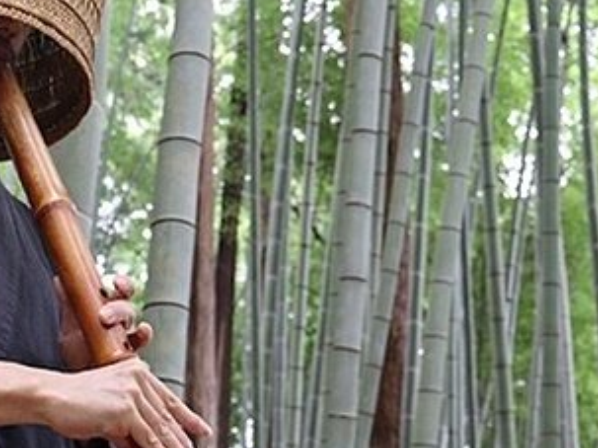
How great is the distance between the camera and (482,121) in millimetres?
3818

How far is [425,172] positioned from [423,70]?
1253mm

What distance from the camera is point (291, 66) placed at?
4462 millimetres

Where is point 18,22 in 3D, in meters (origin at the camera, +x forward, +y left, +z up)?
(1.11, 0.20, 0.14)

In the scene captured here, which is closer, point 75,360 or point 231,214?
point 75,360

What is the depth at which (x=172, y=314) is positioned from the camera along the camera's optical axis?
187 centimetres

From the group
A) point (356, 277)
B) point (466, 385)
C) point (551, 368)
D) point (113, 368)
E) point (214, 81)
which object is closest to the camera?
point (113, 368)

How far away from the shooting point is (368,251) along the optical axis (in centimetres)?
277

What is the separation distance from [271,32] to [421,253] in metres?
2.93

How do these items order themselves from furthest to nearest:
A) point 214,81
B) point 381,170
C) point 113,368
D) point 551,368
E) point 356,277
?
point 214,81 → point 381,170 → point 551,368 → point 356,277 → point 113,368

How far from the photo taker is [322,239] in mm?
7777

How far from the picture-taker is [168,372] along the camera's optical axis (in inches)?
73.4

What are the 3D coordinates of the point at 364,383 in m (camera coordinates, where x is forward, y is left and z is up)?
(3.73, -0.15, -0.37)

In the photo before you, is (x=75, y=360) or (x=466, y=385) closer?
(x=75, y=360)

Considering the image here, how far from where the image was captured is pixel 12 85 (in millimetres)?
1147

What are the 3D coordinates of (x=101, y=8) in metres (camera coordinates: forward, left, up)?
(1.25, 0.15, 0.17)

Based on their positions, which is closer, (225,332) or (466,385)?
(466,385)

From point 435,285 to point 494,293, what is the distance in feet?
3.53

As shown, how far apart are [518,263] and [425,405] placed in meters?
2.97

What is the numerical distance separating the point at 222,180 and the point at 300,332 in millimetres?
3121

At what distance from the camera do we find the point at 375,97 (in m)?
2.75

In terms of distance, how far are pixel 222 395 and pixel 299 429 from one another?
3.36 metres

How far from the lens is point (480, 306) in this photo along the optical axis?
25.5 feet
